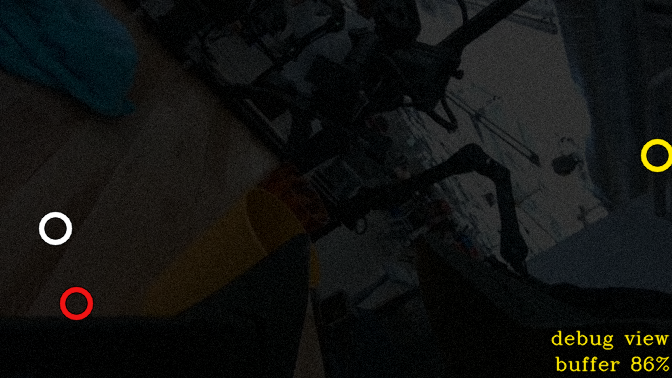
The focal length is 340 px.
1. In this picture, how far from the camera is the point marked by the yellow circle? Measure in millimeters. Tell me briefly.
About 2392 mm from the camera.
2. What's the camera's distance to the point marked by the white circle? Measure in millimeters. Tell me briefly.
241 mm or so.
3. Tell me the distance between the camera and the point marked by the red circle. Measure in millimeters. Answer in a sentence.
The camera is 223 mm from the point marked by the red circle.
